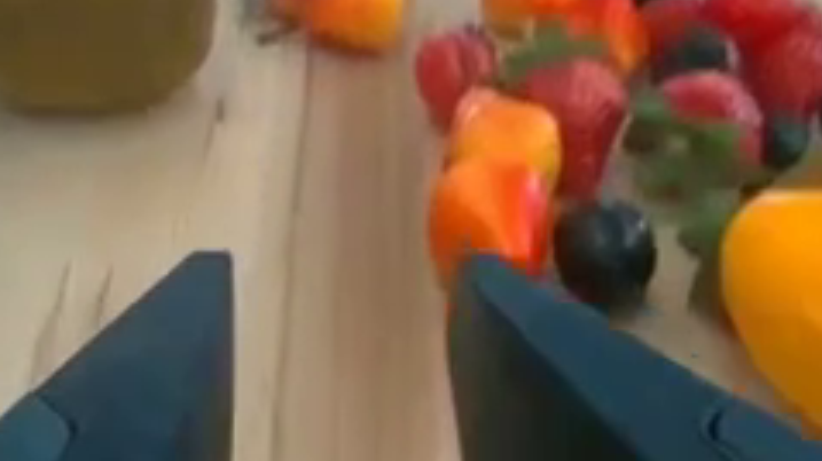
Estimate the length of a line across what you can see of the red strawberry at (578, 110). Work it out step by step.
Physical size: about 3.1 cm
Edges: (559, 63), (604, 171)
Apparent size = sqrt((604 - 559)^2 + (171 - 63)^2) = 117 px
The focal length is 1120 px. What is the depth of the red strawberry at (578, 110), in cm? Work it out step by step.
Distance from the camera = focal length * physical size / apparent size = 1120 * 3.1 / 117 = 29.7 cm
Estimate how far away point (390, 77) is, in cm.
34.3
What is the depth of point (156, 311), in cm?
8.9
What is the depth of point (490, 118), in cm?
28.0
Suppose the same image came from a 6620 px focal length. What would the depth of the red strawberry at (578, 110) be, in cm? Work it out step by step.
Distance from the camera = focal length * physical size / apparent size = 6620 * 3.1 / 117 = 175.4 cm
